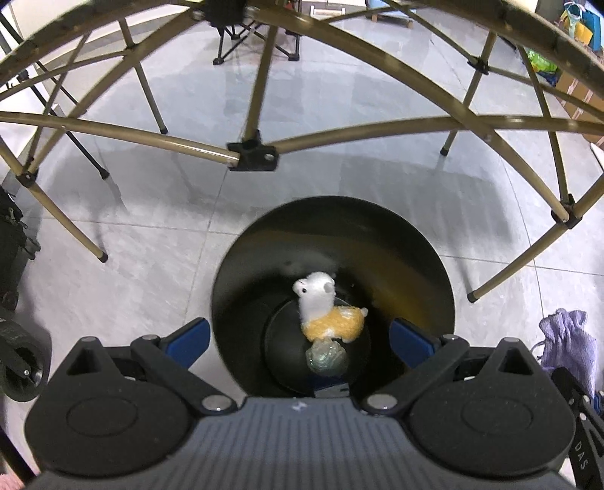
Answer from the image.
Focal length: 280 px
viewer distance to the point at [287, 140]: 244 millimetres
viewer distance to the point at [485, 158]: 697 millimetres
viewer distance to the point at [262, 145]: 247 millimetres
